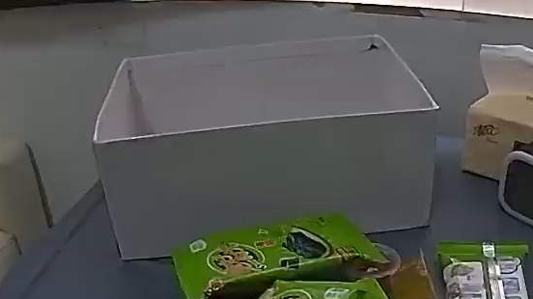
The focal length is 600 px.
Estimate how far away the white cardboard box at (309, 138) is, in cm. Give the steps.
True size ≈ 28.2 cm
Edges: (95, 162), (436, 124)
Size in the image = sqrt((436 - 95)^2 + (162 - 124)^2) = 343 px
Depth = focal length * true size / size in the image = 600 * 28.2 / 343 = 49.3 cm
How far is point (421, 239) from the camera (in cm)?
52.7
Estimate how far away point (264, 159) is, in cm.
48.0
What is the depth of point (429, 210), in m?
0.536
